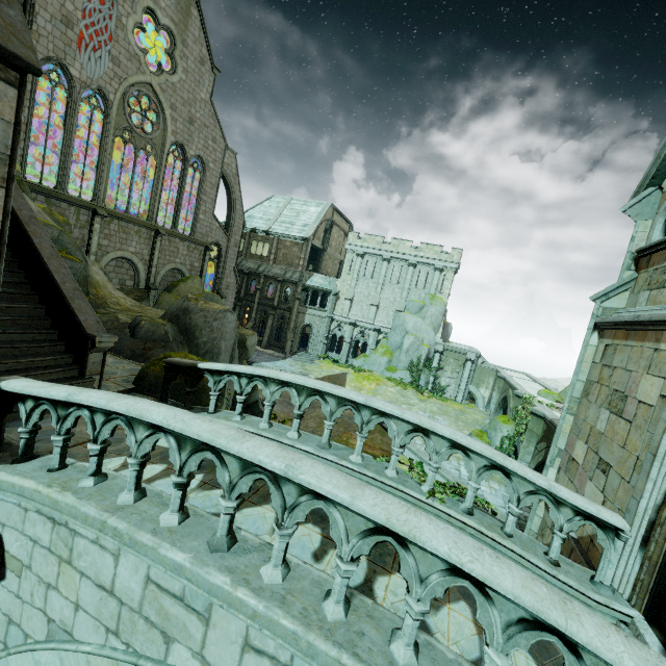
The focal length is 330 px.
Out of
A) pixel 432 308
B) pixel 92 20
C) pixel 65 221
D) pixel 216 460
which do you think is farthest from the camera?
pixel 432 308

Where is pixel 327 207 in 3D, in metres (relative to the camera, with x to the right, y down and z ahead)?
(-0.76, -16.58, 44.03)

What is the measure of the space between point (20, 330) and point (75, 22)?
22.3m

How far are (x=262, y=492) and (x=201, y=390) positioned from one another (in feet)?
15.8

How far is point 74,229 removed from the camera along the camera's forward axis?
2116 cm

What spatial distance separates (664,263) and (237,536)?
893cm

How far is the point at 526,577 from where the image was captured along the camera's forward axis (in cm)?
269

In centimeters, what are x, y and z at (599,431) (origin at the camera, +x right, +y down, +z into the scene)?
(550, 203, 687)

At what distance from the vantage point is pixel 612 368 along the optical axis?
704 centimetres

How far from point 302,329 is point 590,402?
35.7m

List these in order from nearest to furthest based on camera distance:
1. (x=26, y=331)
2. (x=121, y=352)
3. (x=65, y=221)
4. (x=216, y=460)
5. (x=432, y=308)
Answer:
(x=216, y=460), (x=26, y=331), (x=121, y=352), (x=65, y=221), (x=432, y=308)

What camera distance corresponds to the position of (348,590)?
3.40 meters

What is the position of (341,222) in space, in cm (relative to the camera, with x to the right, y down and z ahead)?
(133, -1667, 5009)

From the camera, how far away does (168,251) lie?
92.2 feet

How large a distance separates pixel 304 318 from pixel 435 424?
120ft

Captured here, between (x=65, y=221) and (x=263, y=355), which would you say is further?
(x=263, y=355)

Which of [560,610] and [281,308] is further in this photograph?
[281,308]

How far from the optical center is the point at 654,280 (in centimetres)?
680

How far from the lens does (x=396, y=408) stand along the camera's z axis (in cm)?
600

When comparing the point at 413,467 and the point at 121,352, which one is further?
the point at 121,352

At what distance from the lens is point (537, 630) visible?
257 centimetres

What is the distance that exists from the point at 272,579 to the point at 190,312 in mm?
11151

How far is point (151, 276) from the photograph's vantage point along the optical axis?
1057 inches
